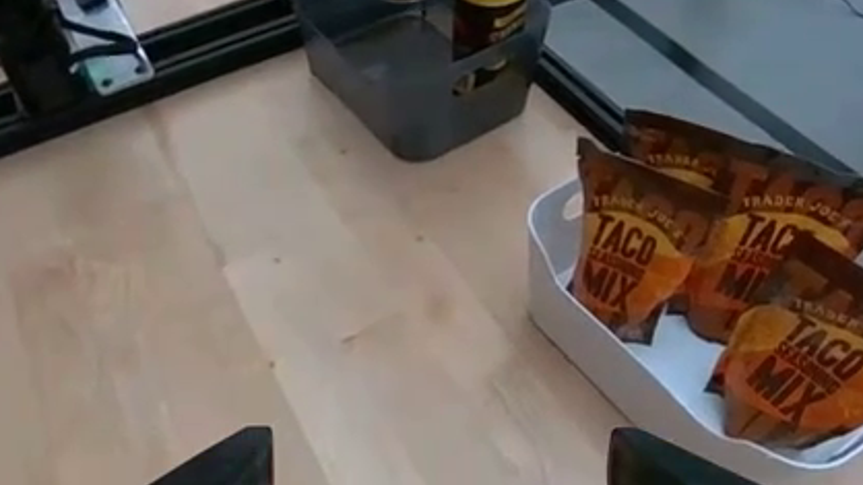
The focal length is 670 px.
Prompt: Give the two-axis move, ignoring depth, that centers the gripper on the orange-brown foil packet at (x=789, y=197). Report lengths in cm. Number only. Positive means right and down.
Response: 19.2, -0.5

Prompt: what sideways move puts the gripper in line with the carried packet at (x=839, y=345)? Report lengths in cm. Number only. Use signs: + is right.
Response: 20.0

Prompt: The carried packet at (x=839, y=345): how far in front of the fingers, along the direction the hand points? Report lengths in cm. Number only.
Response: 18.5

